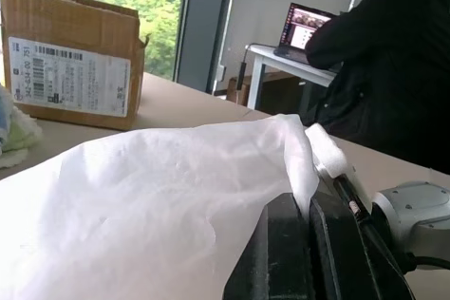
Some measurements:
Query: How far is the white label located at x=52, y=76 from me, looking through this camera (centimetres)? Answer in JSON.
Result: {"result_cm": 39.6}
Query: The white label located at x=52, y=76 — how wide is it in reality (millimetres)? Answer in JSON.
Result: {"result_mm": 66}
